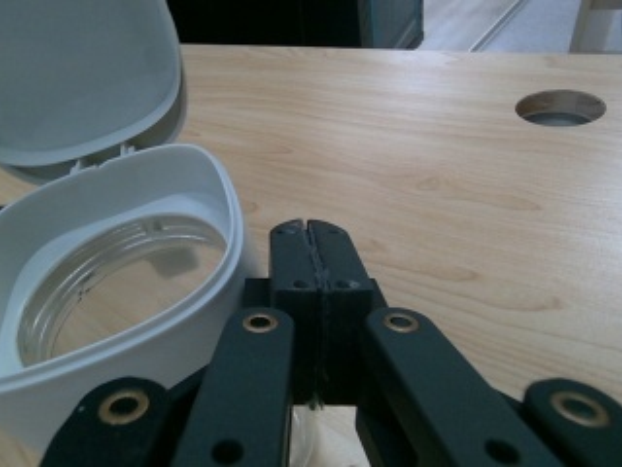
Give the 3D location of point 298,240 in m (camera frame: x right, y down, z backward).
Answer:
(-0.003, 0.002, -0.106)

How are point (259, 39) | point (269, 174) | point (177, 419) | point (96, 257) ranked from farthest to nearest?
1. point (259, 39)
2. point (269, 174)
3. point (96, 257)
4. point (177, 419)

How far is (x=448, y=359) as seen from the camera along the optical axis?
0.065 metres

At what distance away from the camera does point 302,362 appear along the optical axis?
3.22 inches

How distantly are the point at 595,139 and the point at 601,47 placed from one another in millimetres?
1325

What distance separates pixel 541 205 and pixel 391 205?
0.075 meters

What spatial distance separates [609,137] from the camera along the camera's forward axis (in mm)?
262

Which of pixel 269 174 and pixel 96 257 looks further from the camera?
pixel 269 174

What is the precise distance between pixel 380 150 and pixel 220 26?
1.251 meters

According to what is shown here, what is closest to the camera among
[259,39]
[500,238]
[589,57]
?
[500,238]

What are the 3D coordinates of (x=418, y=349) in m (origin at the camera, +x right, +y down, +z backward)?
(0.016, 0.018, -0.067)

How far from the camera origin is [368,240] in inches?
9.13

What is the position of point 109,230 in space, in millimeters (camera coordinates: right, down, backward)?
(-78, -1, -157)

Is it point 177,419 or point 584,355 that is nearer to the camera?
point 177,419

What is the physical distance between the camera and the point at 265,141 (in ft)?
1.094

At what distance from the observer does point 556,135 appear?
0.272m

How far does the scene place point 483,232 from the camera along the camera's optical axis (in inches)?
8.75

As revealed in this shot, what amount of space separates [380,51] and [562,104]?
0.597ft

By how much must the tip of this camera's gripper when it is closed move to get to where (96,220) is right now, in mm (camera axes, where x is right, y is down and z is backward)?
(-83, -11, -46)

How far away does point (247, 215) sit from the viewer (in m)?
0.266

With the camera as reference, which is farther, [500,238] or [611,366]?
[500,238]

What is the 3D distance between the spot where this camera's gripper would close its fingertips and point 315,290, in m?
0.032

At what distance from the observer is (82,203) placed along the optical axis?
0.507ft

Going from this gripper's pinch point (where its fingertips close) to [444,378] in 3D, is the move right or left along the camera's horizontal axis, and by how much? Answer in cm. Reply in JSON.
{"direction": "right", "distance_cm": 2.0}

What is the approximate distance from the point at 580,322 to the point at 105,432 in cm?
18.4

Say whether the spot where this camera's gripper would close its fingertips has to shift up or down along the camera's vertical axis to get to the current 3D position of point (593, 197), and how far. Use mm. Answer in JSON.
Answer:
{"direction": "up", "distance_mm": 25}

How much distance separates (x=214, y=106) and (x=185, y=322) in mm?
353
